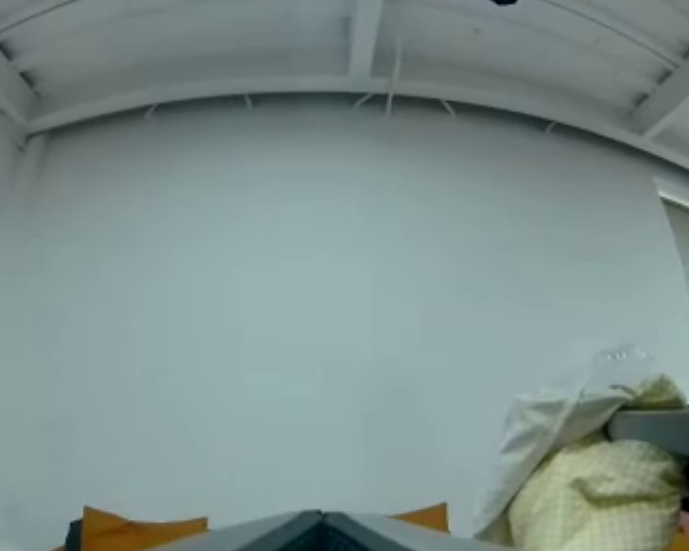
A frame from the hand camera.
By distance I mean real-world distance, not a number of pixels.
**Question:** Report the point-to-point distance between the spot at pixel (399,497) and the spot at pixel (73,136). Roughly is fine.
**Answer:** 8 feet

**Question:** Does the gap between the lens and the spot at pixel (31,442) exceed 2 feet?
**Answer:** yes

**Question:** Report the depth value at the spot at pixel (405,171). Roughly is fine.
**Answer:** 5 feet

